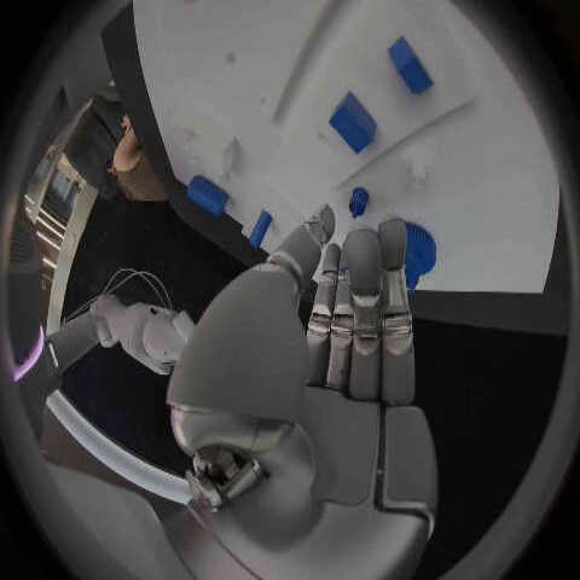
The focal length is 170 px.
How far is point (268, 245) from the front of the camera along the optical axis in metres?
0.276

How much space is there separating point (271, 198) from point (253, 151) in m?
0.051

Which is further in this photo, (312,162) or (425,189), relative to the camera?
(312,162)

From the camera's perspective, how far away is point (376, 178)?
0.320 feet

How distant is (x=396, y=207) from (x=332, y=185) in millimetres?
54

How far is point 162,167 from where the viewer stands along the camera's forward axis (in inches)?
9.38

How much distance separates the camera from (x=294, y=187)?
0.478ft

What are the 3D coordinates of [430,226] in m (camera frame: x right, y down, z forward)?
(0.110, -0.041, 0.098)

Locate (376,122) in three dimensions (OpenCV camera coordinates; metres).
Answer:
(0.045, -0.071, 0.062)

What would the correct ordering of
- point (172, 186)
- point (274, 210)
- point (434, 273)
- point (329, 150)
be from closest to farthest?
point (329, 150) → point (434, 273) → point (274, 210) → point (172, 186)

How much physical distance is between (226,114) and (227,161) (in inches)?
1.61

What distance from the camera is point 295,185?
0.465 ft

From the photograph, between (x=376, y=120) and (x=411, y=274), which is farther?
(x=411, y=274)

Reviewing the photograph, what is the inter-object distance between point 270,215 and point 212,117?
0.109 m

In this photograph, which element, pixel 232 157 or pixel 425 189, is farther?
pixel 232 157

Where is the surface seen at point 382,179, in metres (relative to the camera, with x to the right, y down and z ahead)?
(0.064, -0.063, 0.096)

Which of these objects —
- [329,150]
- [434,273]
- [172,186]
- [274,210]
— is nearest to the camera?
[329,150]

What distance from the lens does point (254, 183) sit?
0.167 meters

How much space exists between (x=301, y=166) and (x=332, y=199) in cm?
3.7

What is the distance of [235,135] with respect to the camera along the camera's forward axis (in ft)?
0.390

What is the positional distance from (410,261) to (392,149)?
0.275ft

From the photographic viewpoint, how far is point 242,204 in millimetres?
221

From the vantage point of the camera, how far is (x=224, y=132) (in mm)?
117
